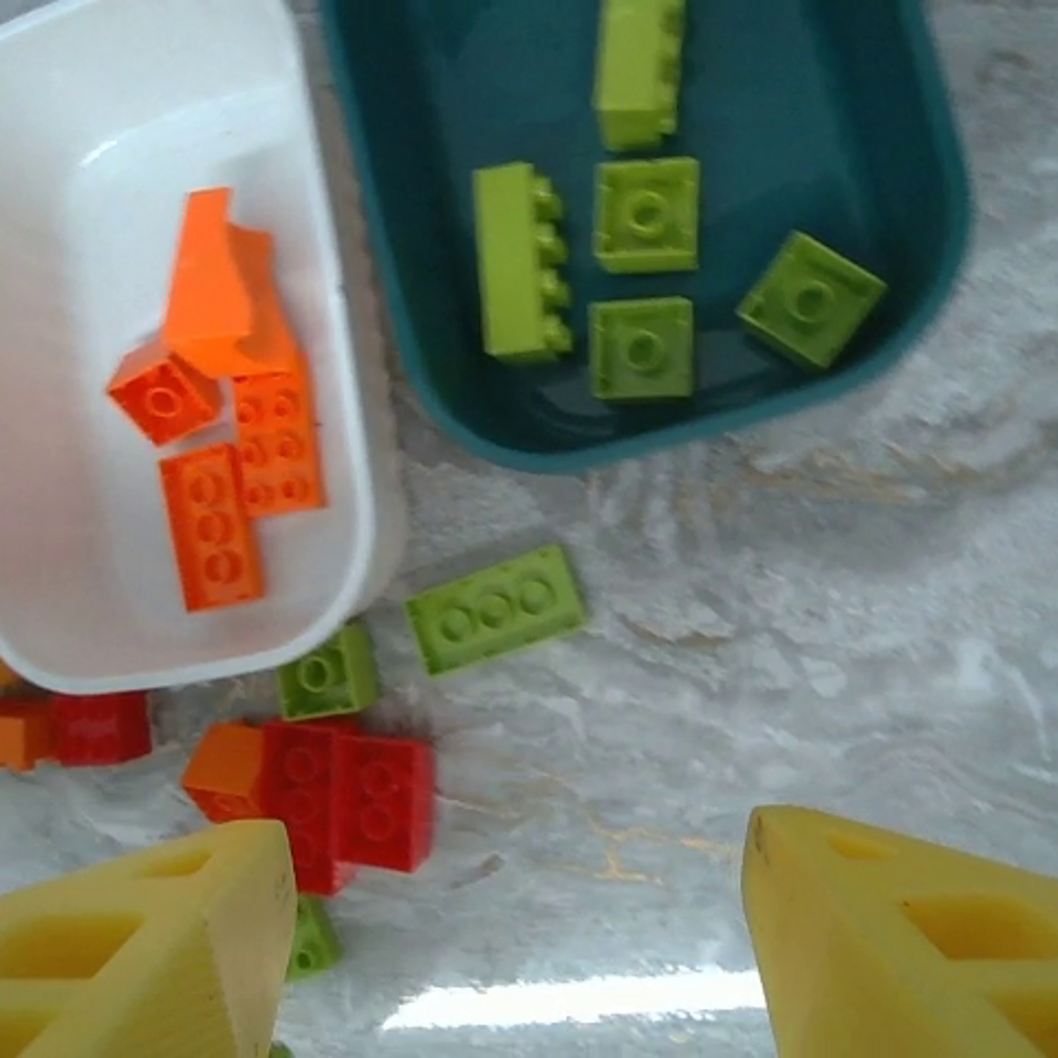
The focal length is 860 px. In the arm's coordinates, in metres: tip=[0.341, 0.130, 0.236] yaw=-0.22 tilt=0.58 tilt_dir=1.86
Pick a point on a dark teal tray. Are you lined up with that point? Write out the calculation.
Dark teal tray: at (913, 245)
Where the gripper would land: (705, 659)
Gap right in the picture ~ 0.069 m
Gap up in the picture ~ 0.126 m
Picture right, in the arm's axes = (cos(yaw), sin(yaw)) = (cos(-0.22), sin(-0.22)) = (0.976, -0.218)
Picture up, in the arm's axes = (-sin(yaw), cos(yaw)) = (0.218, 0.976)
Move = gap right * picture right + gap up * picture up = 0.069 * (0.976, -0.218) + 0.126 * (0.218, 0.976) = (0.095, 0.108) m
Target = tip + move = (0.341, 0.130) + (0.095, 0.108) = (0.436, 0.238) m
Length of the move = sqrt(0.095**2 + 0.108**2) = 0.144 m
Lined up (within 0.02 m)? 0.144 >= 0.02, so no
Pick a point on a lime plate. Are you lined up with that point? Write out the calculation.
Lime plate: at (494, 607)
Where the gripper would land: (705, 659)
Gap right in the picture ~ -0.074 m
Gap up in the picture ~ 0.020 m
Picture right, in the arm's axes = (cos(yaw), sin(yaw)) = (cos(-0.22), sin(-0.22)) = (0.976, -0.218)
Picture up, in the arm's axes = (-sin(yaw), cos(yaw)) = (0.218, 0.976)
Move = gap right * picture right + gap up * picture up = -0.074 * (0.976, -0.218) + 0.020 * (0.218, 0.976) = (-0.068, 0.036) m
Target = tip + move = (0.341, 0.130) + (-0.068, 0.036) = (0.273, 0.166) m
Length of the move = sqrt((-0.068)**2 + 0.036**2) = 0.077 m
Lined up (within 0.02 m)? 0.077 >= 0.02, so no
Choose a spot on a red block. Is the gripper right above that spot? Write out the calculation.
Red block: at (353, 801)
Where the gripper would land: (705, 659)
Gap right in the picture ~ -0.127 m
Gap up in the picture ~ -0.051 m
Picture right, in the arm's axes = (cos(yaw), sin(yaw)) = (cos(-0.22), sin(-0.22)) = (0.976, -0.218)
Picture up, in the arm's axes = (-sin(yaw), cos(yaw)) = (0.218, 0.976)
Move = gap right * picture right + gap up * picture up = -0.127 * (0.976, -0.218) + (-0.051) * (0.218, 0.976) = (-0.135, -0.022) m
Target = tip + move = (0.341, 0.130) + (-0.135, -0.022) = (0.206, 0.108) m
Length of the move = sqrt((-0.135)**2 + (-0.022)**2) = 0.137 m
Lined up (within 0.02 m)? 0.137 >= 0.02, so no
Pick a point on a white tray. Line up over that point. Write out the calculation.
White tray: at (1, 133)
Where the gripper would land: (705, 659)
Gap right in the picture ~ -0.263 m
Gap up in the picture ~ 0.213 m
Picture right, in the arm's axes = (cos(yaw), sin(yaw)) = (cos(-0.22), sin(-0.22)) = (0.976, -0.218)
Picture up, in the arm's axes = (-sin(yaw), cos(yaw)) = (0.218, 0.976)
Move = gap right * picture right + gap up * picture up = -0.263 * (0.976, -0.218) + 0.213 * (0.218, 0.976) = (-0.210, 0.265) m
Target = tip + move = (0.341, 0.130) + (-0.210, 0.265) = (0.131, 0.395) m
Length of the move = sqrt((-0.210)**2 + 0.265**2) = 0.338 m
Lined up before the move (within 0.02 m)? 0.338 >= 0.02, so no
